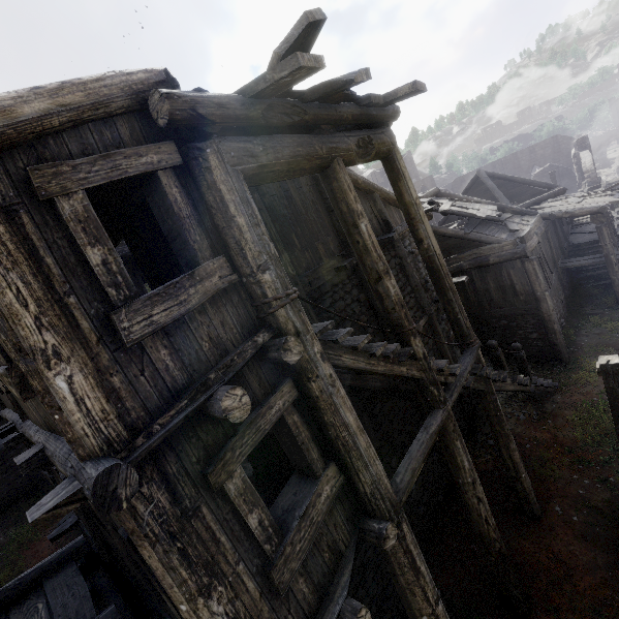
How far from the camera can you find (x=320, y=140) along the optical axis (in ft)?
15.9

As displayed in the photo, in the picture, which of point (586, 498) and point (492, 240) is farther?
point (492, 240)

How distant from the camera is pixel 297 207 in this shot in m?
7.59

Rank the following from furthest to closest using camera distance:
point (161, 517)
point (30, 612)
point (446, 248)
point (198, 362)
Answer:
point (446, 248)
point (30, 612)
point (198, 362)
point (161, 517)

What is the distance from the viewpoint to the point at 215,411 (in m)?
2.96

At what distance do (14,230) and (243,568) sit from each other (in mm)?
3485

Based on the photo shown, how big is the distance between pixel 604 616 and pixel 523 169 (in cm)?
5844

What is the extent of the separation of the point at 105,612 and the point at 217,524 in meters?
2.26

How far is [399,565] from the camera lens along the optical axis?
4.47 metres

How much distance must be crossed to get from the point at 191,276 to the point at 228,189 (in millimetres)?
1053

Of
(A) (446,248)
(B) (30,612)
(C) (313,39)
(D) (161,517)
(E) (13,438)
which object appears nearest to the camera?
(D) (161,517)

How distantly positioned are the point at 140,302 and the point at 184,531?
6.50 ft

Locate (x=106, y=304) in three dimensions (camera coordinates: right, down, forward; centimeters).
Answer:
(-172, -4, 281)

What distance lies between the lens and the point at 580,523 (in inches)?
319

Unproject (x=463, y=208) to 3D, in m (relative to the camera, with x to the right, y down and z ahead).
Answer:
(7.23, -4.75, 15.53)

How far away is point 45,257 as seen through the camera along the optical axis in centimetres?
258

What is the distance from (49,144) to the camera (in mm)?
2705

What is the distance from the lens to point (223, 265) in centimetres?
359

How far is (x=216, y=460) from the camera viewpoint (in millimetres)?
3080

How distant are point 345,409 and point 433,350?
7.63 metres

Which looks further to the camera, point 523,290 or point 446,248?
point 446,248

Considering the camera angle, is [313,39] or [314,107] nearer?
[313,39]

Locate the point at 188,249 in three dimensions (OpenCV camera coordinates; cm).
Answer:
(-126, -62, 345)
